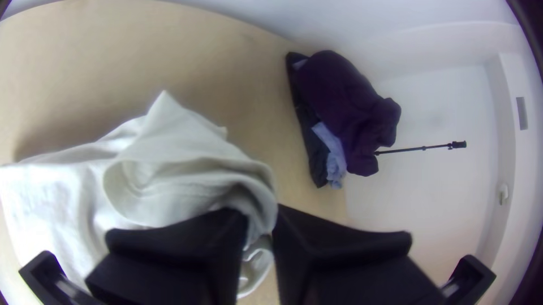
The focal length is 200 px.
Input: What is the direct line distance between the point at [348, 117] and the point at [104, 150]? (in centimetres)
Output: 38 cm
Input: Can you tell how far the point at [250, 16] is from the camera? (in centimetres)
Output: 42 cm
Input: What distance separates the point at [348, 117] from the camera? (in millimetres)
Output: 339 mm
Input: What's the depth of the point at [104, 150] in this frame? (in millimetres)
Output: 148 mm
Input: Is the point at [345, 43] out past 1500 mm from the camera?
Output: no
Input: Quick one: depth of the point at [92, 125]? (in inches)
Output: 6 in
